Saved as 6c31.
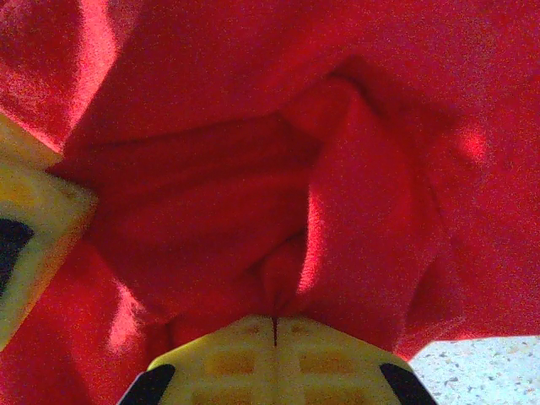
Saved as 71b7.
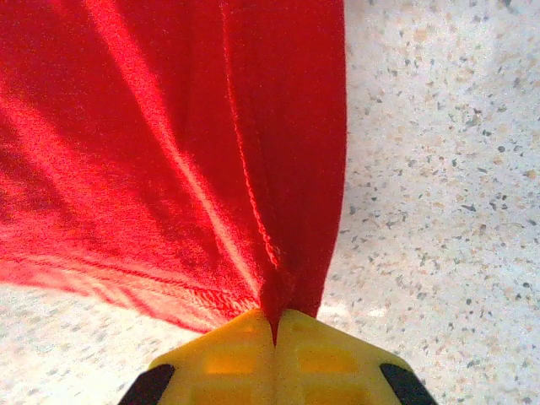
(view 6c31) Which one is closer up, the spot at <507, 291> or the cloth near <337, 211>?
The cloth near <337, 211>
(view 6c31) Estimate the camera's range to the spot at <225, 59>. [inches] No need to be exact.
About 3 in
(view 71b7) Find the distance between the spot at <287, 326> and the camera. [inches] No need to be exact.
About 3 in
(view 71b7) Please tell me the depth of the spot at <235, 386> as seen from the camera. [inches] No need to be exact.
About 2 in
